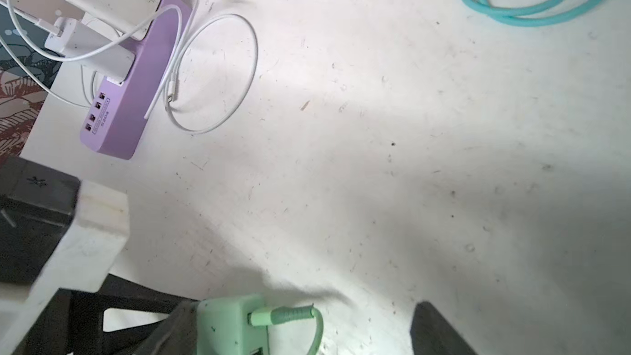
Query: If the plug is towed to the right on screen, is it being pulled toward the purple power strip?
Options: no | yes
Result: no
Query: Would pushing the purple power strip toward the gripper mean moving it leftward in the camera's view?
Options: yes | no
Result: no
